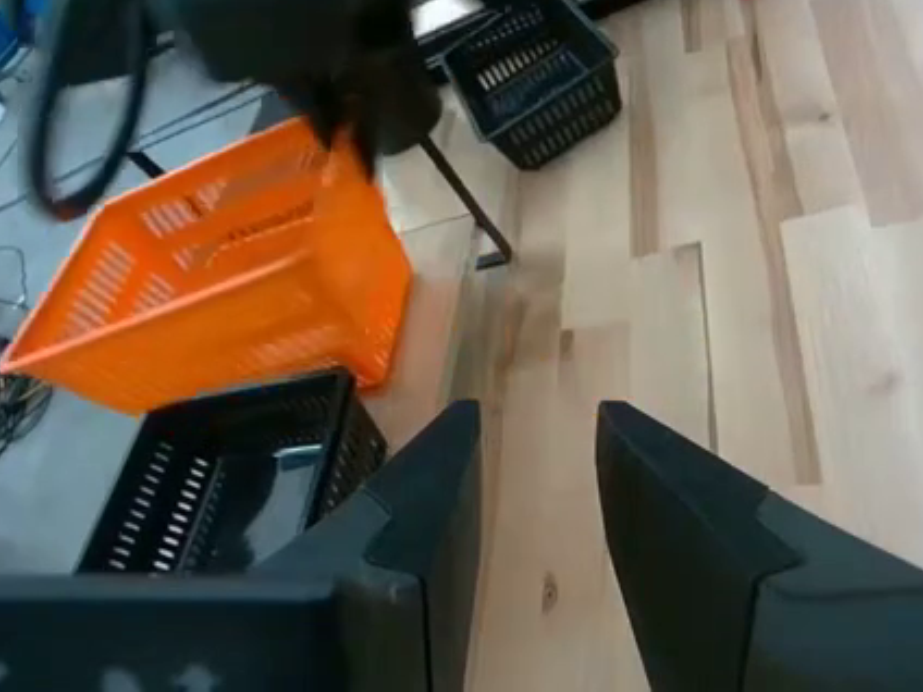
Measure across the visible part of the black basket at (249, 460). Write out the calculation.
Actual size ≈ 15.4 cm
Edge pixels: (103, 511), (386, 447)
Size in the image = √((386 - 103)² + (511 - 447)²) = 290 px
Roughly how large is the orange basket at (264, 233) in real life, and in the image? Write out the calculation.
Actual size ≈ 20.6 cm
Edge pixels: (52, 286), (400, 244)
Size in the image = √((400 - 52)² + (286 - 244)²) = 351 px
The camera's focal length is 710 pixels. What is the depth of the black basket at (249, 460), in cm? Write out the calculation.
Depth = focal length × actual size / size in the image = 710 × 15.4 / 290 = 37.7 cm
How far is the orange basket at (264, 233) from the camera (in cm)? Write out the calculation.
Depth = focal length × actual size / size in the image = 710 × 20.6 / 351 = 41.7 cm
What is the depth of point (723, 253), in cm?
40.2
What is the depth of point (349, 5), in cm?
20.1
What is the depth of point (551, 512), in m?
0.363
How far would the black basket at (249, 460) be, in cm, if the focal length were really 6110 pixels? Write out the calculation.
Depth = focal length × actual size / size in the image = 6110 × 15.4 / 290 = 324.5 cm
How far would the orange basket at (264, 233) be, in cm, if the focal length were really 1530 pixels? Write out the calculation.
Depth = focal length × actual size / size in the image = 1530 × 20.6 / 351 = 89.8 cm
